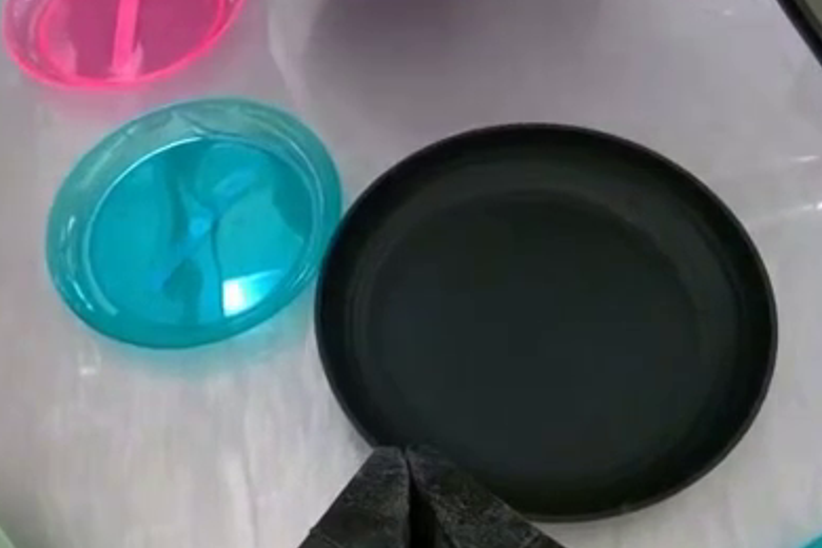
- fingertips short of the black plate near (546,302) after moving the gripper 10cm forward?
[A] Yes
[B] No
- A
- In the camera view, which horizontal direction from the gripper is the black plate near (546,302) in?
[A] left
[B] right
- B
